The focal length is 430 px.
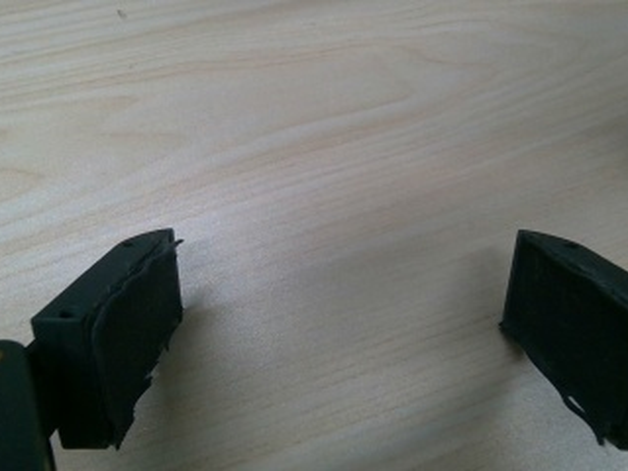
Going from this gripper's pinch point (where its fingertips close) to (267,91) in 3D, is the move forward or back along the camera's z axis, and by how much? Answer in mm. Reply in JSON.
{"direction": "forward", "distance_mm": 27}

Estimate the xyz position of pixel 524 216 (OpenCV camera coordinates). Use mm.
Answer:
(59, -5, 120)

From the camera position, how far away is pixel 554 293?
0.079m

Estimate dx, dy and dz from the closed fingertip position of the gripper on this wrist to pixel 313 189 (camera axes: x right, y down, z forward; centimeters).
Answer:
(-0.8, -2.1, 1.0)

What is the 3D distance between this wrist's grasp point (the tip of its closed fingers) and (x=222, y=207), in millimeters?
38

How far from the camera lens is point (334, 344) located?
103mm

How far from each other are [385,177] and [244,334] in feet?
0.197

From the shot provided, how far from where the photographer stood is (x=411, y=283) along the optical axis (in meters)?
0.111

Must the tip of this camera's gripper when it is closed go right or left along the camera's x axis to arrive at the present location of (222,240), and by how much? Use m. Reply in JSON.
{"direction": "left", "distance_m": 0.033}

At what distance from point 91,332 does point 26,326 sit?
60 mm

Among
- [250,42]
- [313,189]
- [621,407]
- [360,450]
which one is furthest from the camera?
[250,42]

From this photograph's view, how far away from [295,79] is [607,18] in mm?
120

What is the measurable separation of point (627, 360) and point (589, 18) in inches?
5.82

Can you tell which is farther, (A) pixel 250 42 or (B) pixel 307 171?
(A) pixel 250 42

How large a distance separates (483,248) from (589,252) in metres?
0.037

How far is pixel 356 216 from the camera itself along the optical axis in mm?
119

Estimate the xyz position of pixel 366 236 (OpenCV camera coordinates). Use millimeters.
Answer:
(14, 0, 117)

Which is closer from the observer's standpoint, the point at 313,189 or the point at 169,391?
the point at 169,391

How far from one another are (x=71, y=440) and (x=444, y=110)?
12.9 cm

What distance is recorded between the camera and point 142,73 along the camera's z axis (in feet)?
0.471

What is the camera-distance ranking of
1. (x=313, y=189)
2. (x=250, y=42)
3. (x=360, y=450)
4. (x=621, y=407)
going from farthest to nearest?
(x=250, y=42) > (x=313, y=189) > (x=360, y=450) > (x=621, y=407)

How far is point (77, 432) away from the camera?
6.3 centimetres

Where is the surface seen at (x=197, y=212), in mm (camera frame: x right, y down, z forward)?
(-33, -6, 120)

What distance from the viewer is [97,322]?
0.061 meters

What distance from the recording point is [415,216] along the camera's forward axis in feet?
0.392

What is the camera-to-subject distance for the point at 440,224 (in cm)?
11.8

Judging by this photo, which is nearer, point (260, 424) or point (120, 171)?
point (260, 424)
